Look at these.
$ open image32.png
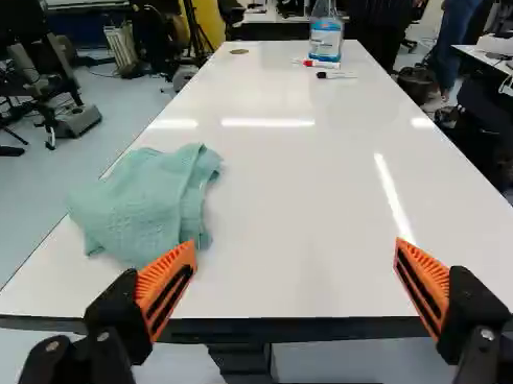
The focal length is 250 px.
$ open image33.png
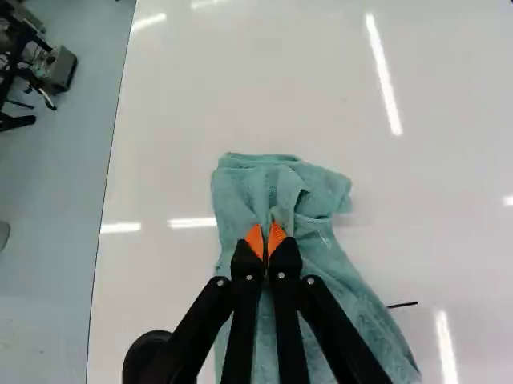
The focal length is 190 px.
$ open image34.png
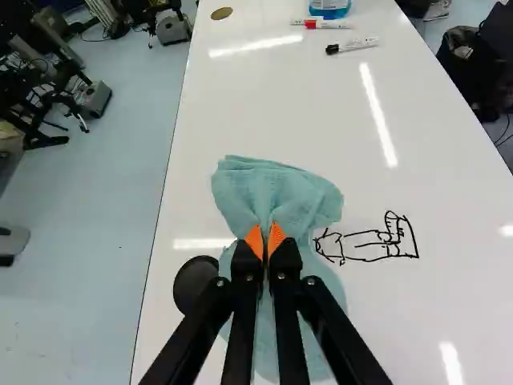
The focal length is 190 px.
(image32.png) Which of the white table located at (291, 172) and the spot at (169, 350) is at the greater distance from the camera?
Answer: The spot at (169, 350).
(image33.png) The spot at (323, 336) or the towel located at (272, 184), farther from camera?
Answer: The towel located at (272, 184).
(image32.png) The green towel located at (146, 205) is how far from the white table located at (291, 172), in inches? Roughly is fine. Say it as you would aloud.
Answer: Seven inches.
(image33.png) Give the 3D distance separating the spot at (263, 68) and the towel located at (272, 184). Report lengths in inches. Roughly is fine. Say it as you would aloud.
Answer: Seven inches.
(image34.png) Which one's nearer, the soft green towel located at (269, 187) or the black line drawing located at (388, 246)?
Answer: The soft green towel.
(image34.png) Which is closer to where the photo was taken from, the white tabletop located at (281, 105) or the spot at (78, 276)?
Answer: The white tabletop located at (281, 105).
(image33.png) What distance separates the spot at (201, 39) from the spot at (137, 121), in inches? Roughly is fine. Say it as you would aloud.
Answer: Six inches.
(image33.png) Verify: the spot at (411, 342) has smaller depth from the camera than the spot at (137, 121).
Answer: Yes.
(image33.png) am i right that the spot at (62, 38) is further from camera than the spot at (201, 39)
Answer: Yes.
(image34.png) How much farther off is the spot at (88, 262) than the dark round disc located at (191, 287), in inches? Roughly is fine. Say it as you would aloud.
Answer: Thirty-seven inches.
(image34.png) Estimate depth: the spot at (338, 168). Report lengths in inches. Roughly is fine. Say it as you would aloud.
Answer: Thirteen inches.
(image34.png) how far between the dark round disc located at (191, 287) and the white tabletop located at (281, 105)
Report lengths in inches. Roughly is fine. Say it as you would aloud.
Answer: Fifteen inches.
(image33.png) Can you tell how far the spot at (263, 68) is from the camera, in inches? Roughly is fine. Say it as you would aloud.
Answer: Ten inches.
